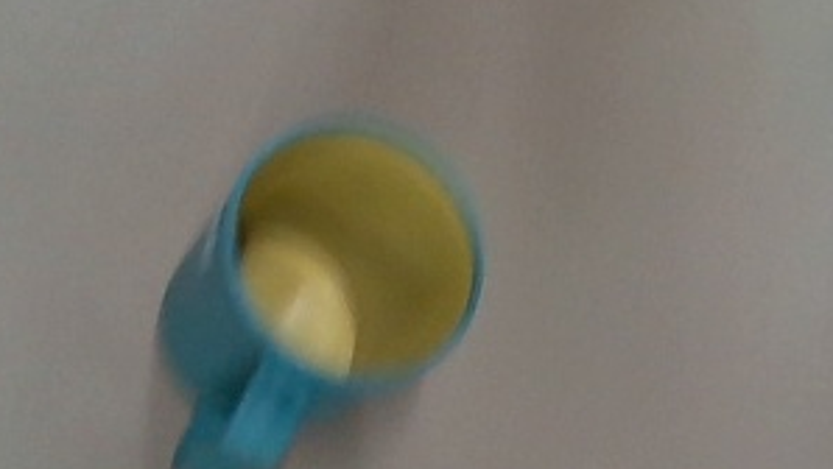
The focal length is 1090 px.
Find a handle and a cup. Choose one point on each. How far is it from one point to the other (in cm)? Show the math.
Handle: pixel (238, 436), depth ≈ 31.9 cm
Cup: pixel (331, 280), depth ≈ 39.2 cm
Gap in the image plane ≈ 4.9 cm
Depth gap = 39.2 - 31.9 = 7.3 cm
Distance = √(gap in the image plane² + depth gap²) = √(4.9² + 7.3²) = 8.8 cm
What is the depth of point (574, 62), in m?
0.52
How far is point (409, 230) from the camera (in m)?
0.35
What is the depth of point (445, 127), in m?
0.47
